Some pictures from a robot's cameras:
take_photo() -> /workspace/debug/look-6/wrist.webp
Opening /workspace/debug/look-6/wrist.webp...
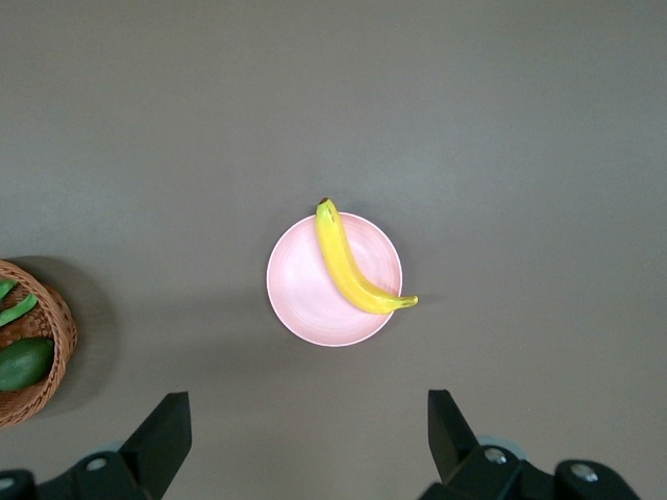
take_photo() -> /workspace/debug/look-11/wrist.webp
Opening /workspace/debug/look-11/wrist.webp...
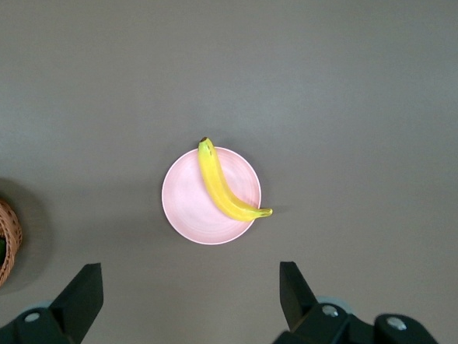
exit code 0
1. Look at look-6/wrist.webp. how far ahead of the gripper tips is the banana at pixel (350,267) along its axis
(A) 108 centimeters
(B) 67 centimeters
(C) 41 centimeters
C
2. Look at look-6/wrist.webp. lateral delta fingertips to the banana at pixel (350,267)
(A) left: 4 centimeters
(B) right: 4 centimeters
B
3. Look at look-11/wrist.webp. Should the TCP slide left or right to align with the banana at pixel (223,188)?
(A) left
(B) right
B
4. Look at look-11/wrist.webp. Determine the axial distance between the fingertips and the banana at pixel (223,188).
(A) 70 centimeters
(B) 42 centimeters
B
